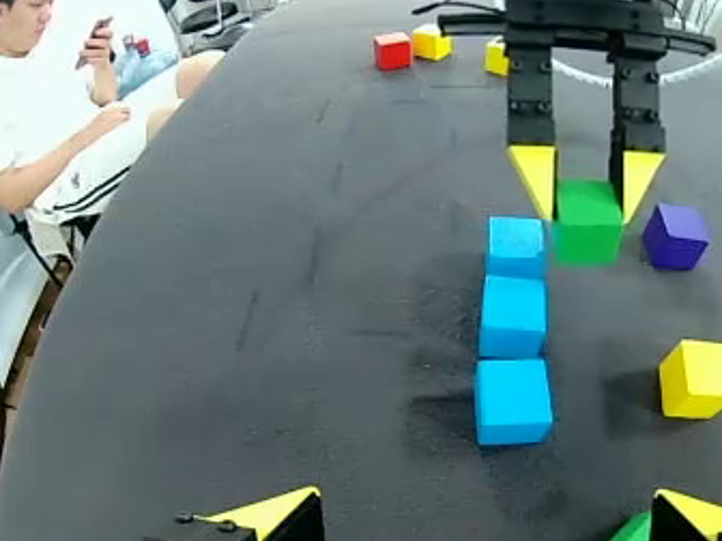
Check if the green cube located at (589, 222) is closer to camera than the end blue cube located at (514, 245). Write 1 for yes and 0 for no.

1

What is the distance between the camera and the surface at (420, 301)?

25.0 cm

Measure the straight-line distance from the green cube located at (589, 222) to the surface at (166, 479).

24.4 cm

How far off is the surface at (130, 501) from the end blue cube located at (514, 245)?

25.1 cm

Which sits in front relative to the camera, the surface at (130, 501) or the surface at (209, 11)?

the surface at (130, 501)

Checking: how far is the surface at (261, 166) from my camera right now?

35.3 cm

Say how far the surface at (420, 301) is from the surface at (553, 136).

11.5 cm

